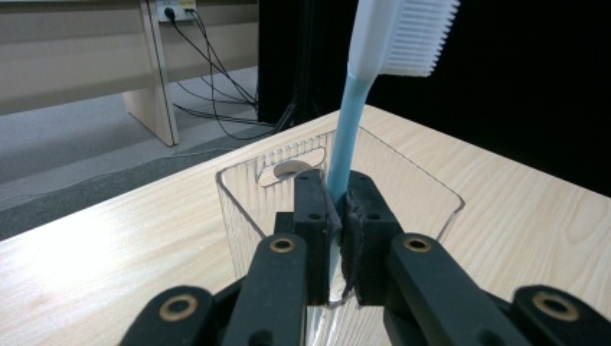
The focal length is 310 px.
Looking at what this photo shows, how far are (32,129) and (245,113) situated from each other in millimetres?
1162

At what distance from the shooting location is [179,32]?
135.6 cm

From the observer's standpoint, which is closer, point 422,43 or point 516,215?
point 422,43

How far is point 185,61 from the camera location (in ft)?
4.733

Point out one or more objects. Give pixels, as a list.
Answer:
- toothbrush (360, 92)

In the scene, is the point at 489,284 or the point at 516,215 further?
the point at 516,215

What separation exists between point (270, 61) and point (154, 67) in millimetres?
508

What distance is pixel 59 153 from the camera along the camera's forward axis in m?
1.538

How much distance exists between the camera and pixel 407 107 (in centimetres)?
109.4

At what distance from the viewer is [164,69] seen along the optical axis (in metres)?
1.397

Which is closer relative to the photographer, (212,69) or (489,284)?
(489,284)

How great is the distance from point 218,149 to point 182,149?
185 mm

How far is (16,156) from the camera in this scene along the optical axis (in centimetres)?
149.4

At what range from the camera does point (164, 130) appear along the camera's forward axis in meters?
1.579

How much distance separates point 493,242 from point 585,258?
0.081 metres

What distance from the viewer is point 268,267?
2.51 inches

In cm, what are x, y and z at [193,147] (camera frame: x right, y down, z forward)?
(-57.6, -13.2, 161.1)

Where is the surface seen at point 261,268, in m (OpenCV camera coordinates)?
(-0.009, 0.019, 0.063)
